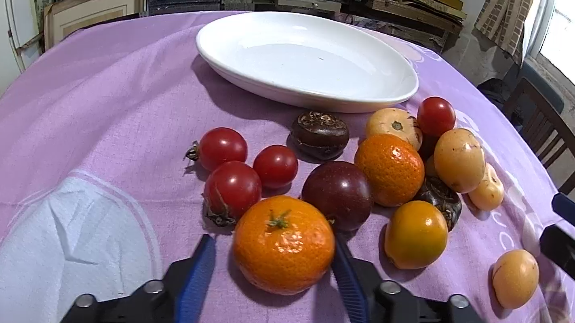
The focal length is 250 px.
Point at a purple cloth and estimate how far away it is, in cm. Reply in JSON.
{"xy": [111, 109], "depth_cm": 19.0}
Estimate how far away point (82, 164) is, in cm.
14.0
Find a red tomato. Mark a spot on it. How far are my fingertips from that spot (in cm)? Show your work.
Where the fingertips would meet: at (272, 241), depth ≈ 13.1 cm
Red tomato: at (275, 165), depth ≈ 13.9 cm
Forward = object depth - fingertip depth = 13.9 - 13.1 = 0.8 cm
Right of the fingertips ≈ 0.2 cm
Down from the fingertips ≈ -4.1 cm
Distance = √(forward² + right² + down²) = √(0.8² + 0.2² + (-4.1)²) = 4.2 cm
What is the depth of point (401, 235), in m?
0.114
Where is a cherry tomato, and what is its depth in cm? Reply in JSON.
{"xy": [437, 116], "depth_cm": 14.8}
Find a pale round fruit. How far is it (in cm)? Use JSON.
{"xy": [459, 156], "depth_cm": 12.7}
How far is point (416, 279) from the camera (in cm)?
12.2
